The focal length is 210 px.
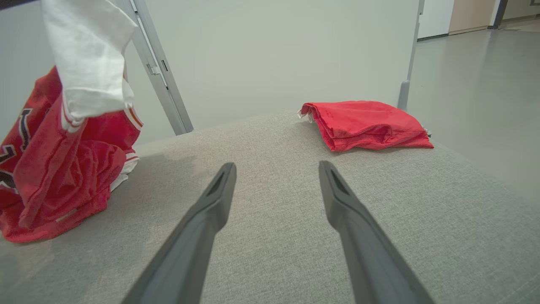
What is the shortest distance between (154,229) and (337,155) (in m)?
0.27

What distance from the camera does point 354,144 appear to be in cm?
31.1

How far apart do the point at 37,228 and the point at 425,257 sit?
0.44m

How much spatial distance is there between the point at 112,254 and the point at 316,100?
2.689ft

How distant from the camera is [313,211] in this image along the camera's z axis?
0.785ft

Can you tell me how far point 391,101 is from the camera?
3.158ft

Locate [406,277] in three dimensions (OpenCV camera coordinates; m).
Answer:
(0.037, 0.034, 0.054)

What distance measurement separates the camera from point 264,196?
265 millimetres

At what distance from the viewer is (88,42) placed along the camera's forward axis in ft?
0.61

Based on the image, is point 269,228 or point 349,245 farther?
point 269,228

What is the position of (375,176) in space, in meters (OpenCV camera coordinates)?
(0.139, 0.033, 0.271)

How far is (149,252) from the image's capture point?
22.2 cm

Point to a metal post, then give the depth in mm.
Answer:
(160, 76), 699 mm

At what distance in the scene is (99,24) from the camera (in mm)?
193

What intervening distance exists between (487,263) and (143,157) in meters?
0.50

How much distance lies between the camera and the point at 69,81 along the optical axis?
0.17 m

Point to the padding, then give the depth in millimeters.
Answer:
[55, 220], 242 millimeters

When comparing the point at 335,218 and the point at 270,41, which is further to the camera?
the point at 270,41

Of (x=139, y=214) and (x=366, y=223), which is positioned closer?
(x=366, y=223)
